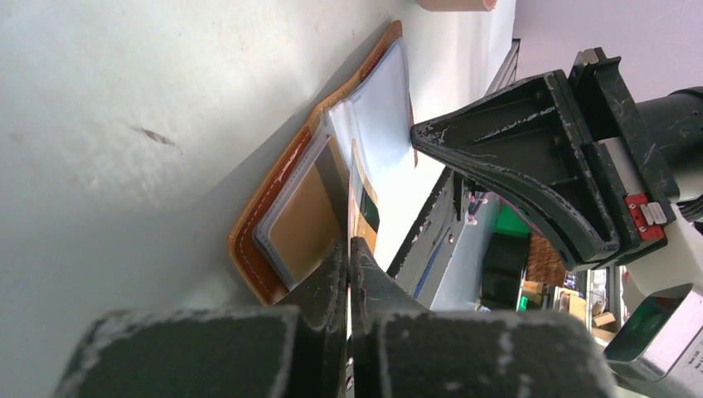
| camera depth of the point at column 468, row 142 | 8 inches |
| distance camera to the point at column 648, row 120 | 7 inches |
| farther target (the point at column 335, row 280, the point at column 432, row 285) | the point at column 432, row 285 |
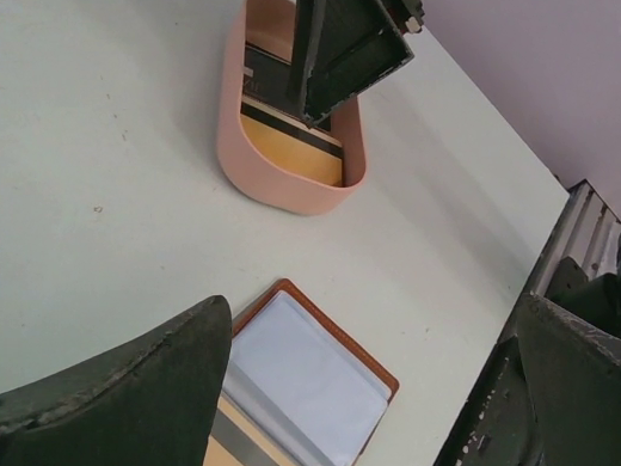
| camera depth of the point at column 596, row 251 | 24 inches |
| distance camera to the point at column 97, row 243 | 11 inches |
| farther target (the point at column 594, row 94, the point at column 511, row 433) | the point at column 594, row 94 |
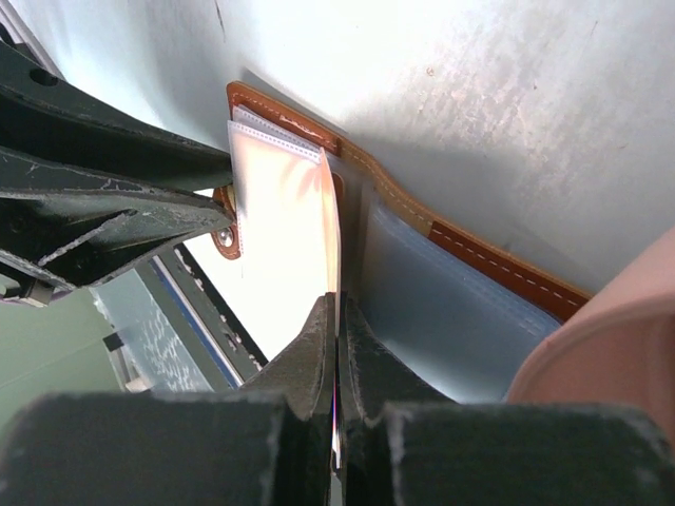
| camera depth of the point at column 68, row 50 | 13 inches |
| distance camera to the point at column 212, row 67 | 7 inches |
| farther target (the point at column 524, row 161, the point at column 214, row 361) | the point at column 214, row 361 |
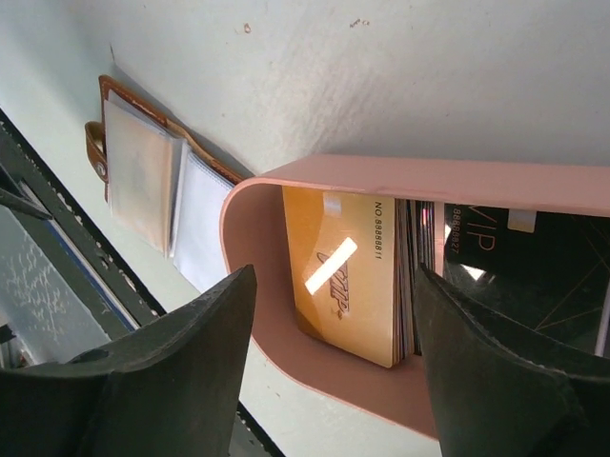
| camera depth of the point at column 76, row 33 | 11 inches |
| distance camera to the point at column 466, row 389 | 3 inches |
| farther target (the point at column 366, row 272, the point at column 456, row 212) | the point at column 366, row 272 |
